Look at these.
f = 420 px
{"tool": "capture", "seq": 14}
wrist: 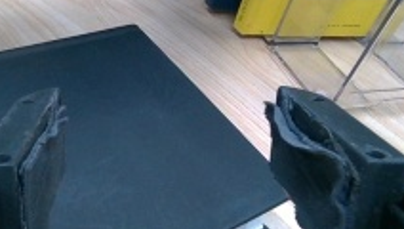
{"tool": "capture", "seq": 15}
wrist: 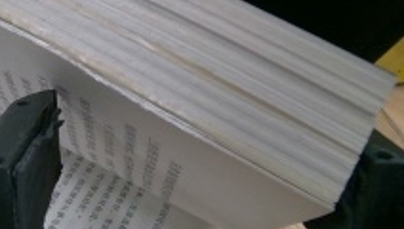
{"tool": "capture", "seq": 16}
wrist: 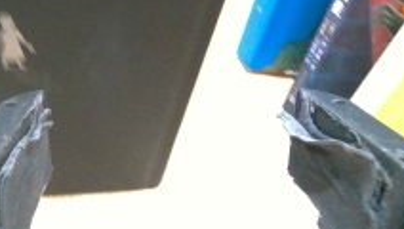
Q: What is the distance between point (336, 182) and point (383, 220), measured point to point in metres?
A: approximately 0.013 metres
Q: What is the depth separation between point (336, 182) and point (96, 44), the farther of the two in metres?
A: approximately 0.072 metres
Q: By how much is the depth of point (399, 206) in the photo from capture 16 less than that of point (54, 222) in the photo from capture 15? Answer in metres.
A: 0.107 metres
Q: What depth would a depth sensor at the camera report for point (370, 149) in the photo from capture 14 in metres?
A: approximately 0.078 metres
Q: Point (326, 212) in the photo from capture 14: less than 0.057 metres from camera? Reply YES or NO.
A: NO
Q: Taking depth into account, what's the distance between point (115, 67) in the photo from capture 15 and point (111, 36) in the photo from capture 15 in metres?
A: approximately 0.008 metres
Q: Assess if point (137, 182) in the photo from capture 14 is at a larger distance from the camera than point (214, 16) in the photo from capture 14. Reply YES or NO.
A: NO
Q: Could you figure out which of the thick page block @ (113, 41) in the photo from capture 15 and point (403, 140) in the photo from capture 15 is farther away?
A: point (403, 140) in the photo from capture 15
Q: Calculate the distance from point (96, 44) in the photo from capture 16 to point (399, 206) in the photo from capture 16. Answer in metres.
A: approximately 0.121 metres
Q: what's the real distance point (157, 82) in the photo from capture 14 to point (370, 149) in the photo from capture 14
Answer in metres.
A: approximately 0.161 metres
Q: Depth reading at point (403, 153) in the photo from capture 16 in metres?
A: approximately 0.077 metres
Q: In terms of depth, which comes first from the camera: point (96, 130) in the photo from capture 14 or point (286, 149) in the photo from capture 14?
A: point (286, 149) in the photo from capture 14
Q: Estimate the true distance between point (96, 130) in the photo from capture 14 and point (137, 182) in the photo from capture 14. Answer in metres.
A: approximately 0.034 metres
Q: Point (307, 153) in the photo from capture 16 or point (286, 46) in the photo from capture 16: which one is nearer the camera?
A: point (307, 153) in the photo from capture 16
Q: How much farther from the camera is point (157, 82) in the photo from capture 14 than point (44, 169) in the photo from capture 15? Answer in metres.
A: 0.150 metres
